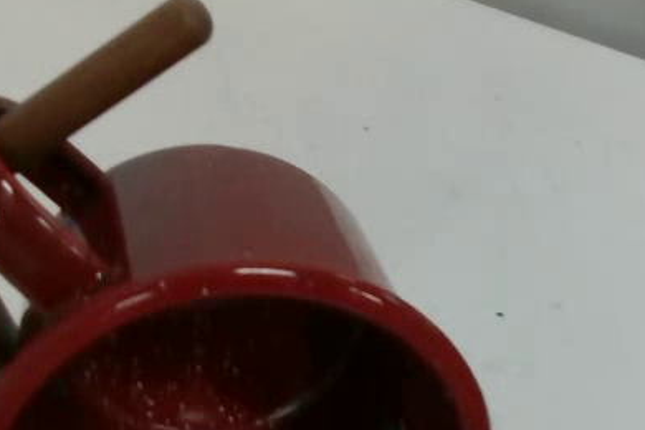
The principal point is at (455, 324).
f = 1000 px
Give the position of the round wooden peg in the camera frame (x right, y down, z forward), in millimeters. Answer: -62, -44, 176
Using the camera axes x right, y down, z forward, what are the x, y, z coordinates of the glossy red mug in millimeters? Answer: -61, 23, 265
